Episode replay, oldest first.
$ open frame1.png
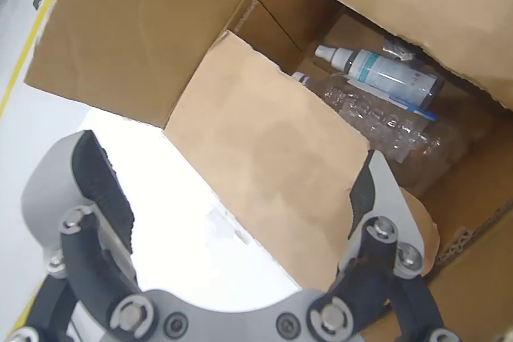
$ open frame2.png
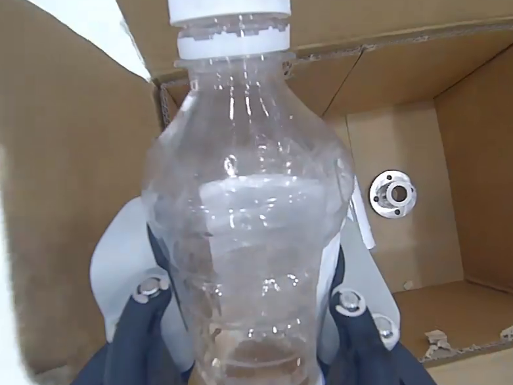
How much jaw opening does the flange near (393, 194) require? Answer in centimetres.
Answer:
6 cm
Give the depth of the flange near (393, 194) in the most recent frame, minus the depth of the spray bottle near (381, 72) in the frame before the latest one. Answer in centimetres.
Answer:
9 cm
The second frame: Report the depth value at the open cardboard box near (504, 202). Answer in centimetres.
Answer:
30 cm
